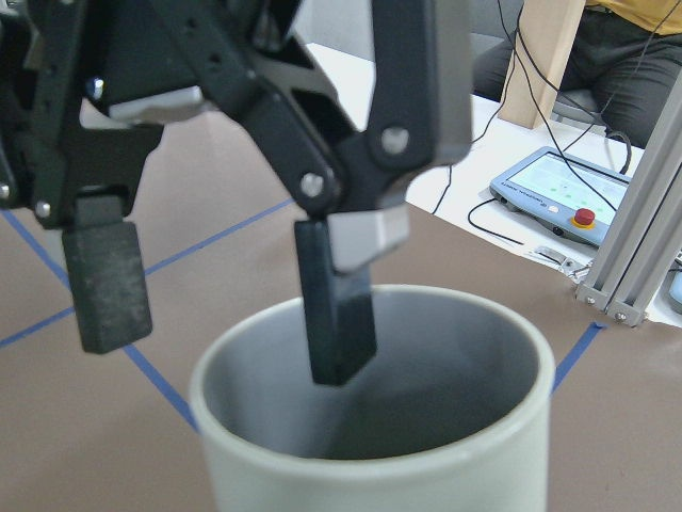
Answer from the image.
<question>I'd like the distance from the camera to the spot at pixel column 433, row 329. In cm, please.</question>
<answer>Its depth is about 15.5cm.</answer>
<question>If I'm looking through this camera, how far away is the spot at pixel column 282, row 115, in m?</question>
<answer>0.118m, roughly.</answer>
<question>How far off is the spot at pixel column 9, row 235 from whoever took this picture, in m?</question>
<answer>About 0.599m.</answer>
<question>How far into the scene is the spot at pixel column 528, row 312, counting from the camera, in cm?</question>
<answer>Somewhere near 52.2cm.</answer>
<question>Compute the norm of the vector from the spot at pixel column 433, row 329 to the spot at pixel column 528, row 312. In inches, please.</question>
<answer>Around 16.0in.</answer>
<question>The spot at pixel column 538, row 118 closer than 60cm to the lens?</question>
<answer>no</answer>
